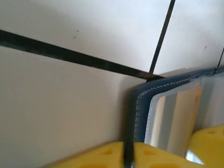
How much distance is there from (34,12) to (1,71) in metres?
0.018

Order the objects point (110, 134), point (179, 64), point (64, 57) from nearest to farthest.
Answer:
point (64, 57) < point (110, 134) < point (179, 64)

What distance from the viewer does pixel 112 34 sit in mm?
75

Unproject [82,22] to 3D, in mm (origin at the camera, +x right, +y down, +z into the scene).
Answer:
(-10, -21, 65)

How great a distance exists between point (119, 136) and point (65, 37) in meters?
0.057

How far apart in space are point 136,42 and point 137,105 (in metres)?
0.029

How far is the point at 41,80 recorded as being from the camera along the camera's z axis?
0.200 ft

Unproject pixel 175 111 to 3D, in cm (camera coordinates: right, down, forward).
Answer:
(3.9, 1.6, 11.4)

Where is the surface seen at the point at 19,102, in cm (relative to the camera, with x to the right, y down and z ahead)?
(-2.7, 0.6, 5.9)

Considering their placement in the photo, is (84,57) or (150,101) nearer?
(84,57)

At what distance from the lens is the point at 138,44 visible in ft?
0.284

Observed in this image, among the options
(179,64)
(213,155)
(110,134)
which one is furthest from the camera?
(213,155)

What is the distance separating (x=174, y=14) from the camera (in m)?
0.099

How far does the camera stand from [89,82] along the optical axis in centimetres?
7.4

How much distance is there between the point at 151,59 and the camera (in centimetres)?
9.6

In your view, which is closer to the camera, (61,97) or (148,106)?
(61,97)

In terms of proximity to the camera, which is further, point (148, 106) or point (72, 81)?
point (148, 106)

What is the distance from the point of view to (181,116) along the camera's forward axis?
0.395ft

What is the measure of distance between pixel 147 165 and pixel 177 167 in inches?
0.43

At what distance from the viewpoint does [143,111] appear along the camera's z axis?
0.299 feet

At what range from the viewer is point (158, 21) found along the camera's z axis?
0.091 meters
